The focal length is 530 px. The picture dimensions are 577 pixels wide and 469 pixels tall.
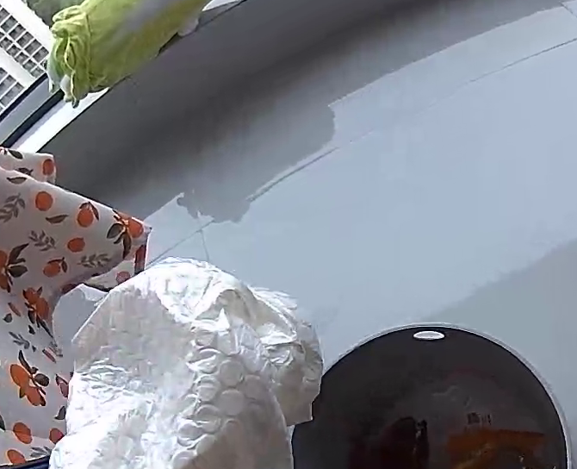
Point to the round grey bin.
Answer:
(512, 377)

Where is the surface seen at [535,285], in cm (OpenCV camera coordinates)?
(32.4, 6.1, 64.5)

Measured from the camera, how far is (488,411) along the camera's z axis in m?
0.533

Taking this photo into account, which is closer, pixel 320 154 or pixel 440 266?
pixel 440 266

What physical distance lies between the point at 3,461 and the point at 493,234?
65.1 cm

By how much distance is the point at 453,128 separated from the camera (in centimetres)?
82.6

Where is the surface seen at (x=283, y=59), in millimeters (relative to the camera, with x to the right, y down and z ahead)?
(-25, -368, 1084)

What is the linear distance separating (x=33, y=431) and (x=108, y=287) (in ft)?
1.025

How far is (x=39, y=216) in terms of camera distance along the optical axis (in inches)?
20.85

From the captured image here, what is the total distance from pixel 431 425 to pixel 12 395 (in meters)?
0.447

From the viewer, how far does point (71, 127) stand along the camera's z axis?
1.023 meters

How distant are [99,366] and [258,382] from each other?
0.078 m

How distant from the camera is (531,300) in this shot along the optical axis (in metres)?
0.638

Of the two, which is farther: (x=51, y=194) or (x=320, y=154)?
(x=320, y=154)

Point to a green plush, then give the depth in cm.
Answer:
(138, 10), 87.2 cm

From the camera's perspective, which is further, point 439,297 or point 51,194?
point 439,297

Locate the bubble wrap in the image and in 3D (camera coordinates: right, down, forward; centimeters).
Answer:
(181,398), at (-3.6, 5.1, 16.5)

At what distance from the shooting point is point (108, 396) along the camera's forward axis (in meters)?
0.190

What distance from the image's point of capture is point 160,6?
2.878ft

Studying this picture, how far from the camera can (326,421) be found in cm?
45.4
